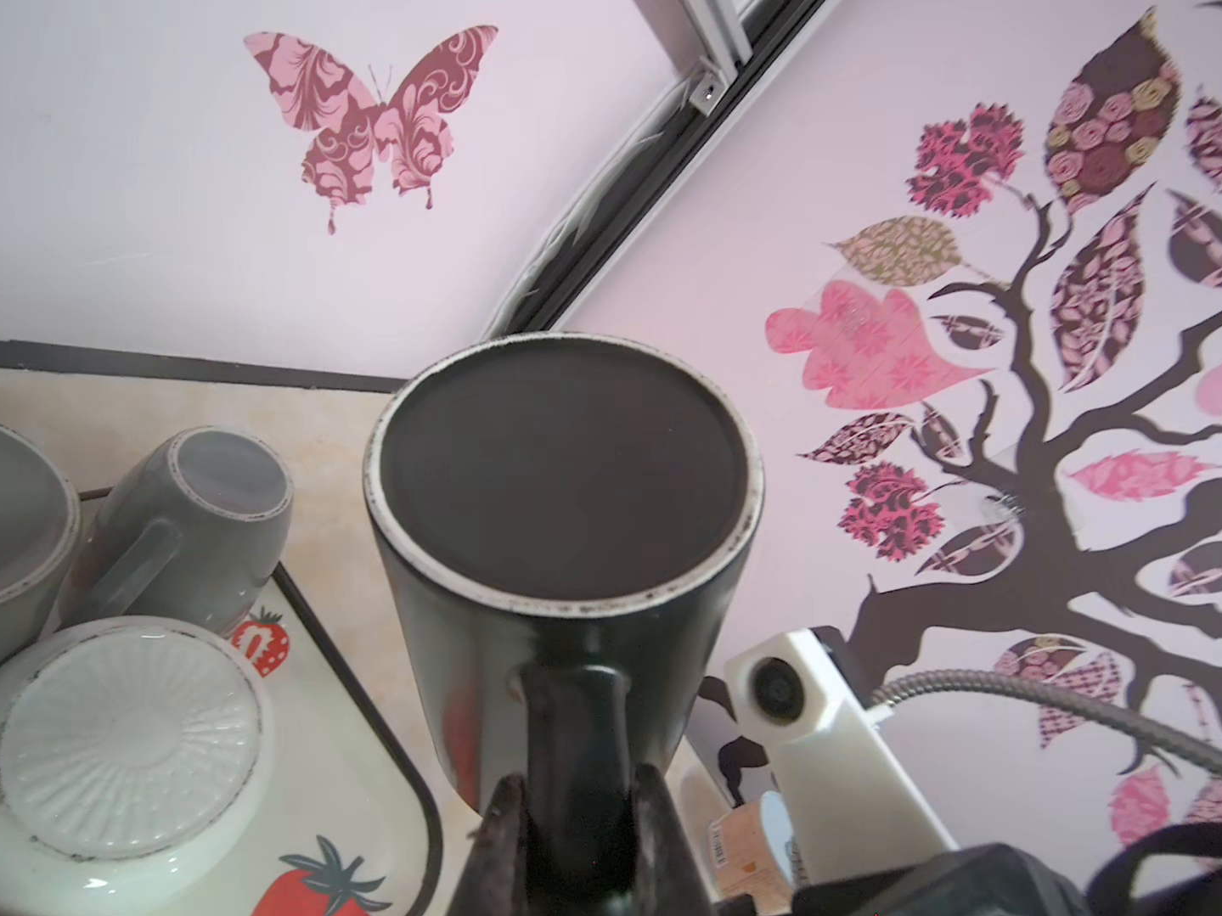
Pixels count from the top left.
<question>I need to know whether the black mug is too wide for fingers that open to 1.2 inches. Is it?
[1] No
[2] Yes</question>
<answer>2</answer>
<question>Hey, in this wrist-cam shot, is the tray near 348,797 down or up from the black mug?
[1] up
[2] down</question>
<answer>2</answer>
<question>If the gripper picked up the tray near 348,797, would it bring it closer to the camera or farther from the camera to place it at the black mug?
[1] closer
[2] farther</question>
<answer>1</answer>
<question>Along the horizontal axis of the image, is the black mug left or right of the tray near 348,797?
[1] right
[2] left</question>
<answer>1</answer>
